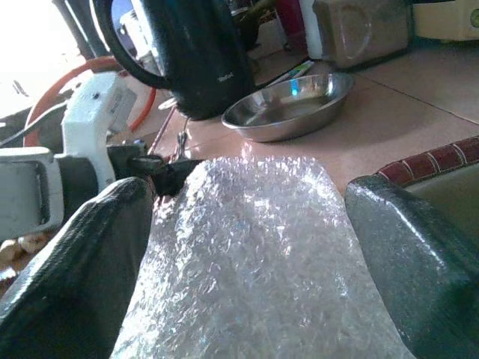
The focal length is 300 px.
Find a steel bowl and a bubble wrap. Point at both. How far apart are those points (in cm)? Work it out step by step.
Steel bowl: at (288, 110), depth ~ 40.7 cm
Bubble wrap: at (253, 272), depth ~ 11.4 cm
Offset across the image ~ 14.1 cm
Depth offset = 40.7 - 11.4 = 29.3 cm
Distance = sqrt(offset across the image**2 + depth offset**2) = sqrt(14.1**2 + 29.3**2) = 32.5 cm
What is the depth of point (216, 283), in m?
0.12
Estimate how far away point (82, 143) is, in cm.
22.4
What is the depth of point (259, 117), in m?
0.42
